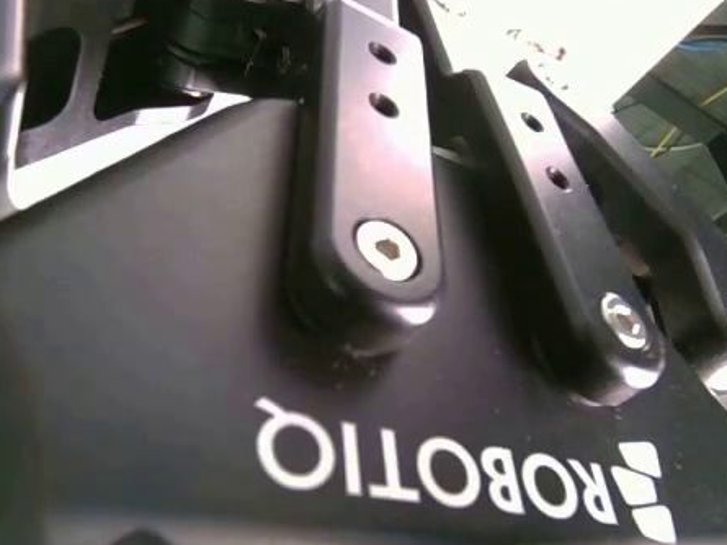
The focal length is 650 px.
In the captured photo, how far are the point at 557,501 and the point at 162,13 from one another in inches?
4.16

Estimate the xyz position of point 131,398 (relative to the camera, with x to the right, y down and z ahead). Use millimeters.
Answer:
(-22, 12, 59)

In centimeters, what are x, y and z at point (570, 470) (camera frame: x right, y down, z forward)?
(2.5, 2.4, 7.7)

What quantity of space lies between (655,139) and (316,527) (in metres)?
1.437

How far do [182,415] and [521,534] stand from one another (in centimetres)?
3.8

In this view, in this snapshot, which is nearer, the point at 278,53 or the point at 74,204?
the point at 74,204

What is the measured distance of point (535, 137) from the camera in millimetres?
109

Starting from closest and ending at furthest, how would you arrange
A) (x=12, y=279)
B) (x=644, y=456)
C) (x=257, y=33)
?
(x=12, y=279), (x=644, y=456), (x=257, y=33)

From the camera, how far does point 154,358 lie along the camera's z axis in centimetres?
6.3

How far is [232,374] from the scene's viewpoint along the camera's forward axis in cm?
6.6

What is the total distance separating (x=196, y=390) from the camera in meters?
0.063

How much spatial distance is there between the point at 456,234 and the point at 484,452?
0.035m

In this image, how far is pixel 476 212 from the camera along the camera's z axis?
103mm

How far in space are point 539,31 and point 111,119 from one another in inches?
8.13

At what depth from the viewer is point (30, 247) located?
6.5 cm

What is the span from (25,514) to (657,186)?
0.116 meters

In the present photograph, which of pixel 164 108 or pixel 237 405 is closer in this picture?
pixel 237 405

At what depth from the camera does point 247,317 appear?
7.1cm

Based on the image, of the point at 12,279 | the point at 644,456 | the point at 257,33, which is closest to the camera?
the point at 12,279

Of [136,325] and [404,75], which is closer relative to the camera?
[136,325]

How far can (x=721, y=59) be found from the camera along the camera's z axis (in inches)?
46.45

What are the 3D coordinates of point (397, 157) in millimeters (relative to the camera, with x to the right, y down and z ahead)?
(5, -16, 90)

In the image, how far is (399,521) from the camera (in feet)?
0.208
